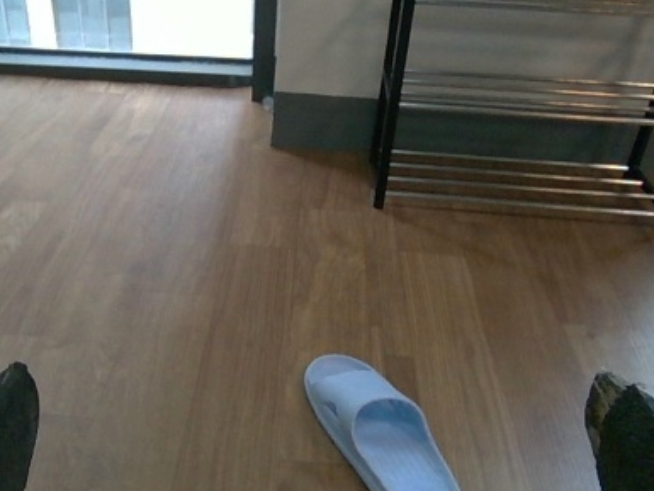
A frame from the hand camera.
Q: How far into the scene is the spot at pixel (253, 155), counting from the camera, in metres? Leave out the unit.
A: 1.373
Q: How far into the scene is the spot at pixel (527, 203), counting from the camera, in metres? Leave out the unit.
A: 1.298
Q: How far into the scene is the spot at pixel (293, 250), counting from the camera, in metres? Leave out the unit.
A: 1.067
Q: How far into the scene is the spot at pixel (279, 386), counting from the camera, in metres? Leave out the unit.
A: 0.806
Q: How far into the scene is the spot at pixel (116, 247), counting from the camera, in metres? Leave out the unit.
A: 1.040
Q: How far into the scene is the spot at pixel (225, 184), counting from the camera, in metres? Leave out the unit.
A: 1.251
